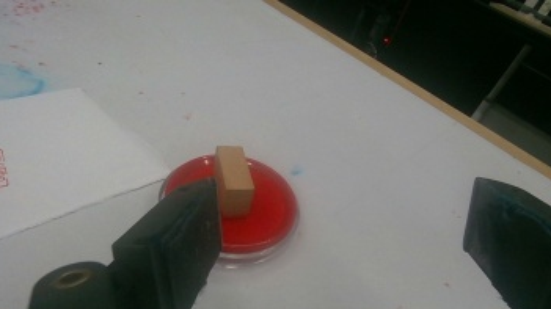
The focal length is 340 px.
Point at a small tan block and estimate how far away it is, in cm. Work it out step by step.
Pixel: (233, 170)
Edges: (234, 146), (234, 217)
Apparent size = 217 - 146 = 71 px
Real size: about 4.0 cm
Depth = focal length * real size / apparent size = 340 * 4.0 / 71 = 19.2 cm
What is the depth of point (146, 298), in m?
0.064
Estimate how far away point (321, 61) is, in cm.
43.7
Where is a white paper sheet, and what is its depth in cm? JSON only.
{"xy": [66, 160], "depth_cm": 19.8}
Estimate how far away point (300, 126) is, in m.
0.308
